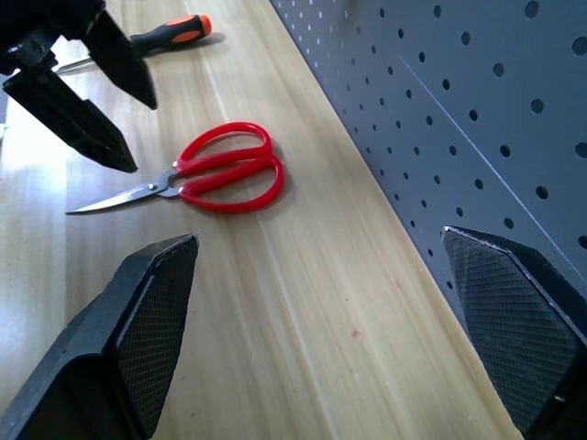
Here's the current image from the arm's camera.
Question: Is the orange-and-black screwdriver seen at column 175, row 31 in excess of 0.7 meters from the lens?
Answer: No

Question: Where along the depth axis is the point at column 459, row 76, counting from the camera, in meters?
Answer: Somewhere near 0.175 meters.

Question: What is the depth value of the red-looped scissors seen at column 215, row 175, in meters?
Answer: Around 0.286 meters.

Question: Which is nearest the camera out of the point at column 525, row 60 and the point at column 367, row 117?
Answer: The point at column 525, row 60 sits closer.

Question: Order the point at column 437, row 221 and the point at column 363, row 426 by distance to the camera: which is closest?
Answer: The point at column 363, row 426 is nearer the lens.

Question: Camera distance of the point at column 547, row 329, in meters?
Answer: Estimated at 0.063 meters.

